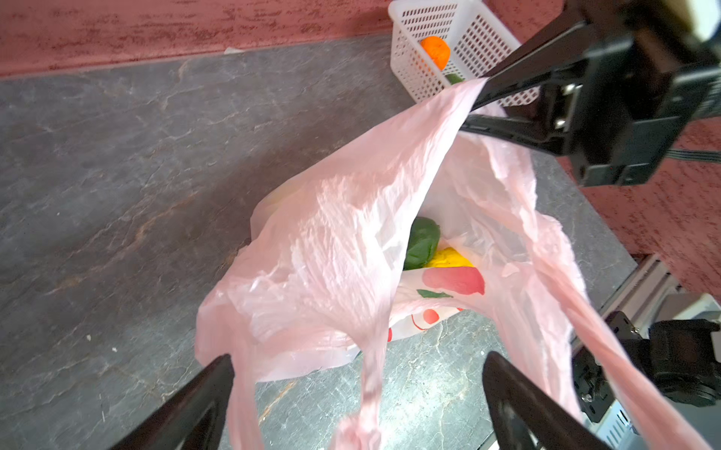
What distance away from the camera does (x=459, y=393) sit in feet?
1.151

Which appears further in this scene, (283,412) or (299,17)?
(299,17)

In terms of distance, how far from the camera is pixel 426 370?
35.2 cm

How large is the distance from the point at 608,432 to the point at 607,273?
268 mm

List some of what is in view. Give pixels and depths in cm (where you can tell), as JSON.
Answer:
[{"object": "loose handle strip", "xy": [371, 366]}, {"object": "white basket", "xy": [413, 58], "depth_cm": 48.8}]

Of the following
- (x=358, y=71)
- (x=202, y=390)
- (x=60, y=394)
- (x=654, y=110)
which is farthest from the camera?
(x=358, y=71)

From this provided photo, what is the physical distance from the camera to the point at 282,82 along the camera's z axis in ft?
1.560

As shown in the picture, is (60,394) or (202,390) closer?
(202,390)

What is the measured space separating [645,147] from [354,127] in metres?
0.407

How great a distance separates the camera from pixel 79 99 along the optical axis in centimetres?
36.7

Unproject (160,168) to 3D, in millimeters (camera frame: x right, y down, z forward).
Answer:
(-280, -72, 360)

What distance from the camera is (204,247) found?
0.337 metres

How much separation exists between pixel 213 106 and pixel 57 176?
0.213 meters

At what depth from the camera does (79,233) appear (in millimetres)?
307

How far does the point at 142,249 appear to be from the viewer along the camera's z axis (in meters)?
0.318

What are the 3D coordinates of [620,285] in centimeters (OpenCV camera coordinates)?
(52.7, 11.8, 50.7)

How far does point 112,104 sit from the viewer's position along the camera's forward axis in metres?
0.376

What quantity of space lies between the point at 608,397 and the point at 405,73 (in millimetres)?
631
